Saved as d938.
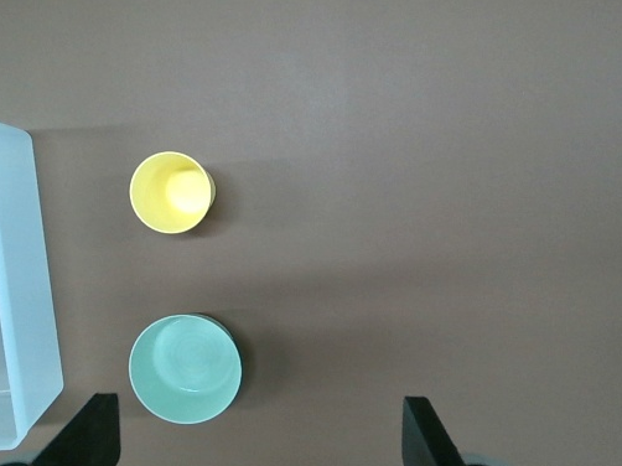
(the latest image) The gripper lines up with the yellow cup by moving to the left.
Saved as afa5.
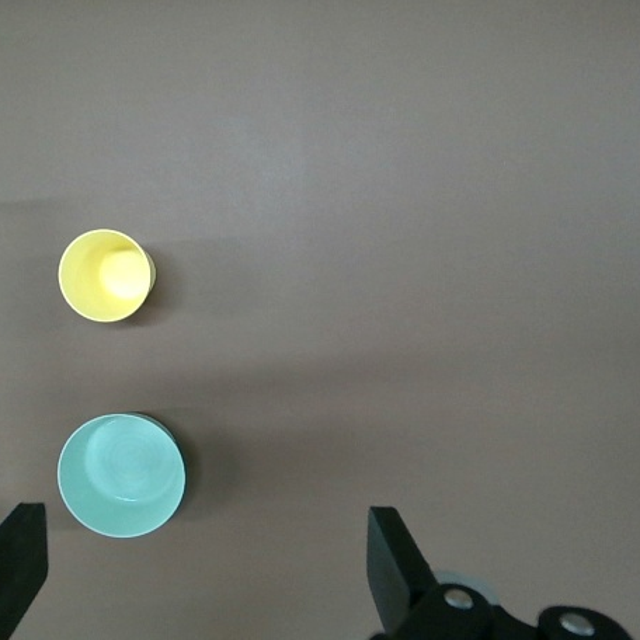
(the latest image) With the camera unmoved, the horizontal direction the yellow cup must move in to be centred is right.
